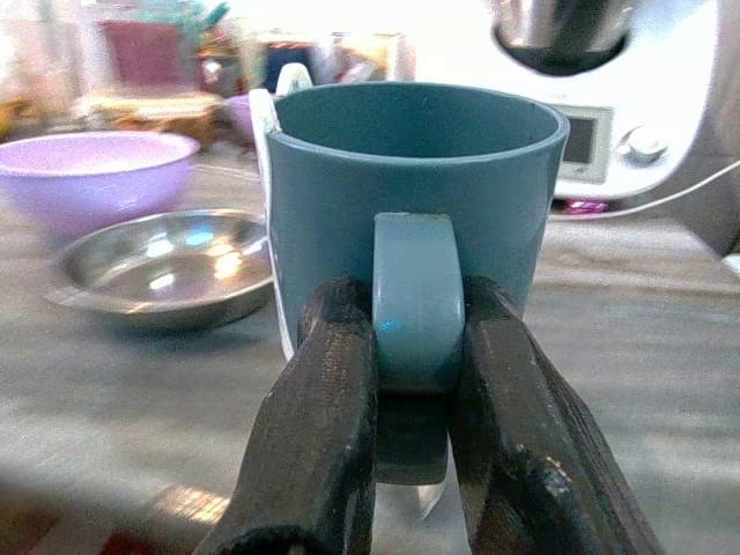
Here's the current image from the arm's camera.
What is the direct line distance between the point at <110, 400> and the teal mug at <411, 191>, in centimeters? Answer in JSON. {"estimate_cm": 23.6}
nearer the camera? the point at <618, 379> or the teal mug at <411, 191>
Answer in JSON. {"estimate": "teal mug at <411, 191>"}
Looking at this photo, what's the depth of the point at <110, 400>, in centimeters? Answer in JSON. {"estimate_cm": 25.1}
